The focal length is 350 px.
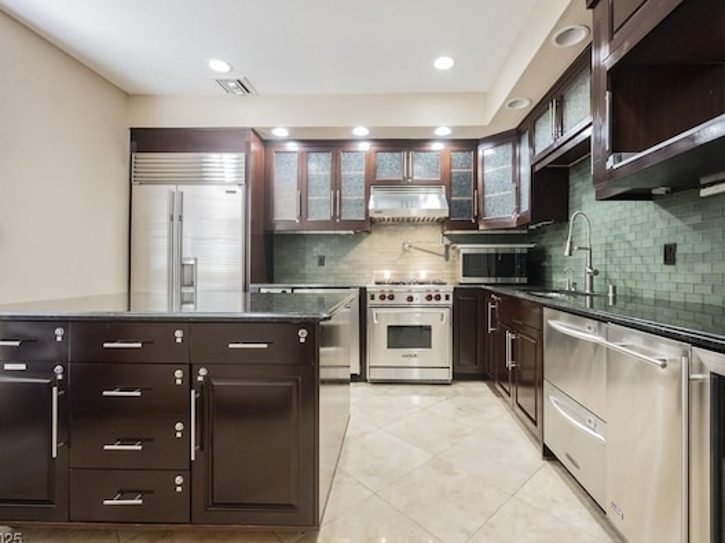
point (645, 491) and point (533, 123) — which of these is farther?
point (533, 123)

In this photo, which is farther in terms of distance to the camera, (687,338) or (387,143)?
(387,143)

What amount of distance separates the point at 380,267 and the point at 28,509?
3080 mm

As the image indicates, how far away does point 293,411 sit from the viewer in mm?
1439

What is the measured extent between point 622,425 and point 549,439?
75 cm

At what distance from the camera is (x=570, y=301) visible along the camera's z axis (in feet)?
6.05

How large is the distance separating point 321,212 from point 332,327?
2.14 m

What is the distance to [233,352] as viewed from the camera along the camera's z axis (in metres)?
1.45

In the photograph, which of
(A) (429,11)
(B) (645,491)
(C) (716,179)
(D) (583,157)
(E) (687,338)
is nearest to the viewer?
(E) (687,338)

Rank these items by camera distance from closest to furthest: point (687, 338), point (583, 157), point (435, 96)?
point (687, 338) → point (583, 157) → point (435, 96)

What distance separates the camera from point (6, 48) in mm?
2314

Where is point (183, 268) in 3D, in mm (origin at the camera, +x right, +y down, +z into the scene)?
(-1689, -31, 3485)

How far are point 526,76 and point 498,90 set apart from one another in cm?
51

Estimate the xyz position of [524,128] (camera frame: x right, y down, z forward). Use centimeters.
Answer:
(146, -128, 304)

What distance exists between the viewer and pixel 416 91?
3.16 m

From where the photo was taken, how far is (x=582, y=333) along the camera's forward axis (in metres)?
1.57

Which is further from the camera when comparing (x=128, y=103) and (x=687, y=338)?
(x=128, y=103)

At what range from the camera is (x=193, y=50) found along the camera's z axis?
2.66 metres

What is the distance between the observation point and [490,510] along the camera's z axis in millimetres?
1646

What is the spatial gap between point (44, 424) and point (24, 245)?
1.50 meters

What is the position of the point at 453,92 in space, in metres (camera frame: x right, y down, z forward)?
(0.85, -1.65, 3.15)

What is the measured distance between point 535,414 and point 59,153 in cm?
376

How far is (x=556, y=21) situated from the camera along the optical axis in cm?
180
